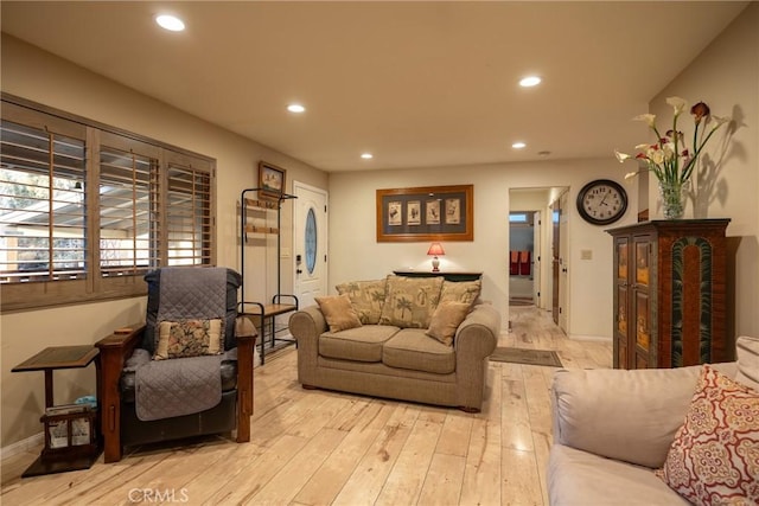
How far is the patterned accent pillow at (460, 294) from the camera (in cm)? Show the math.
Edges: (441, 289), (480, 292)
Actual size ≈ 35.6 cm
Size in pixels = √((480 - 441)² + (292 - 289)²) = 39 px
Focal length ≈ 380 px
Distance = focal length · actual size / size in pixels = 380 · 35.6 / 39 = 346.9 cm
